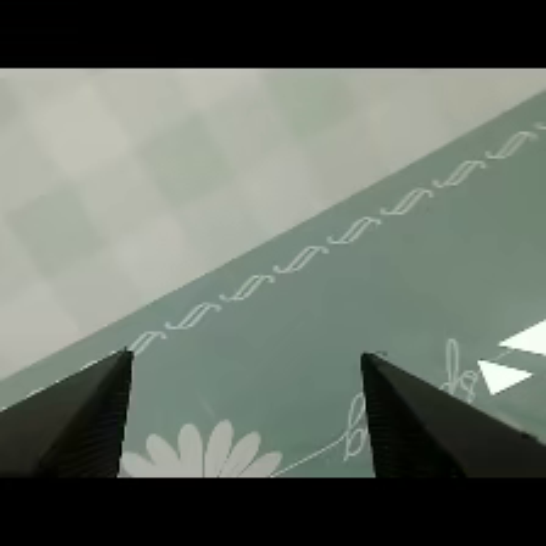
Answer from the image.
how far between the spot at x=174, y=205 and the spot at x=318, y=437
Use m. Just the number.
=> 0.164
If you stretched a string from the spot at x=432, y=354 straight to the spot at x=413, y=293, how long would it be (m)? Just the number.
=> 0.041
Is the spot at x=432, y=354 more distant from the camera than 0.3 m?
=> Yes.
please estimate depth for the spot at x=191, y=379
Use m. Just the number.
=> 0.337
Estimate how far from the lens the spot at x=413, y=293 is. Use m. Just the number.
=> 0.347
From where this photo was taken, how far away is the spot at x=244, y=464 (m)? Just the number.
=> 0.353
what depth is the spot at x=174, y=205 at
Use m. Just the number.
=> 0.313
